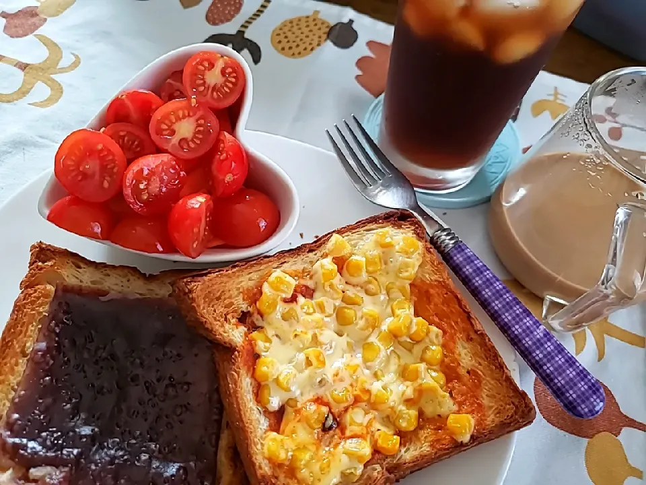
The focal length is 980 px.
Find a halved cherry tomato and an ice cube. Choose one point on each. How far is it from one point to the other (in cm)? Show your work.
Halved cherry tomato: pixel (89, 166), depth ≈ 44.5 cm
Ice cube: pixel (517, 46), depth ≈ 46.7 cm
Offset across the image ≈ 20.6 cm
Depth offset = 46.7 − 44.5 = 2.2 cm
Distance = √(offset across the image² + depth offset²) = √(20.6² + 2.2²) = 20.7 cm
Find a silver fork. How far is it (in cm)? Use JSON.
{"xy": [474, 279], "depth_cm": 48.5}
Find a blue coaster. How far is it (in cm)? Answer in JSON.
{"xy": [482, 179], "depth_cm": 55.3}
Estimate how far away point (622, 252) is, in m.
0.469
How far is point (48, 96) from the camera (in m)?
0.557
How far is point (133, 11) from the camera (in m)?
0.599
